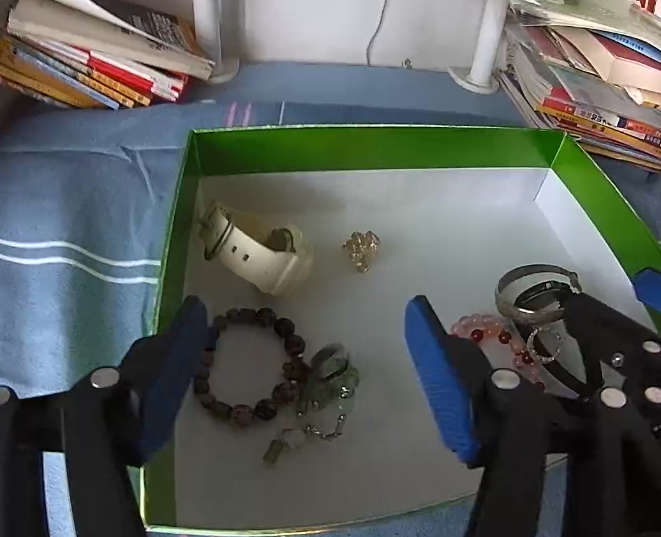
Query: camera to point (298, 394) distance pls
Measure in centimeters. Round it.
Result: 19 cm
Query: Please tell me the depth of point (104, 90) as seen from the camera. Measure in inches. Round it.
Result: 12 in
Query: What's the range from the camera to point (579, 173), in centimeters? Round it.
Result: 24 cm
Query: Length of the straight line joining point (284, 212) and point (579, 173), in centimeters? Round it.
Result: 22 cm
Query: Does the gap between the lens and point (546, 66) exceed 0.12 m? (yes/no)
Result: yes
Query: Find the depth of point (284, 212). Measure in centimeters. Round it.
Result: 25 cm
